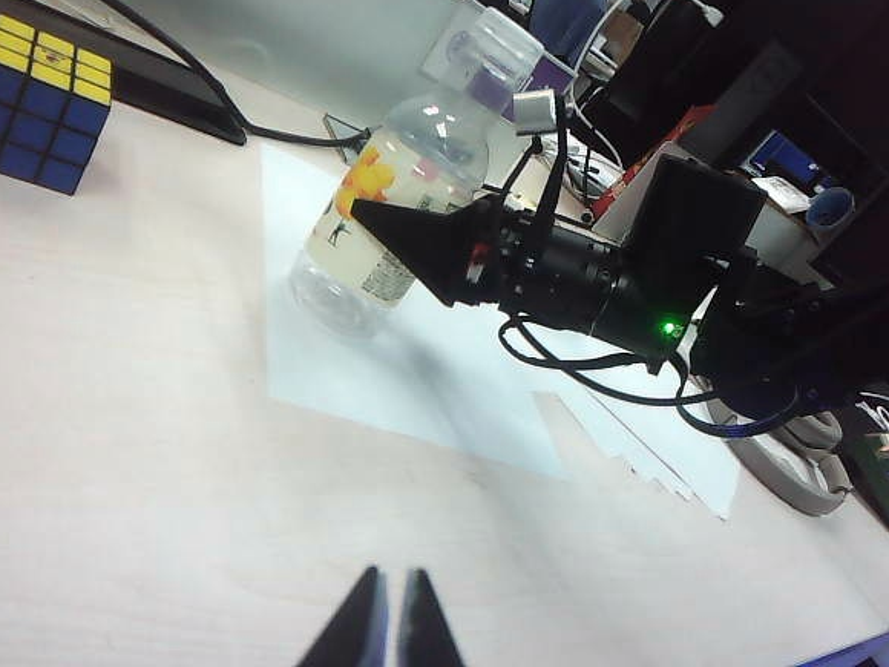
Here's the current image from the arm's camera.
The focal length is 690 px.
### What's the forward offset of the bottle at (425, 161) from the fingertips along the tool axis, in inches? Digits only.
11.9

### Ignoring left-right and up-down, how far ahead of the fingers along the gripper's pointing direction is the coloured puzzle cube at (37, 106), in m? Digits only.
0.278

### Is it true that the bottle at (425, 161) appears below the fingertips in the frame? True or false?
false

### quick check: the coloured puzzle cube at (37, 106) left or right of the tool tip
left

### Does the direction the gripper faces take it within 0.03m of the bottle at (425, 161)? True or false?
false

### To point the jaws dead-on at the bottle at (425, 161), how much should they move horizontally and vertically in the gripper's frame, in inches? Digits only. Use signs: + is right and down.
(-0.6, 1.5)

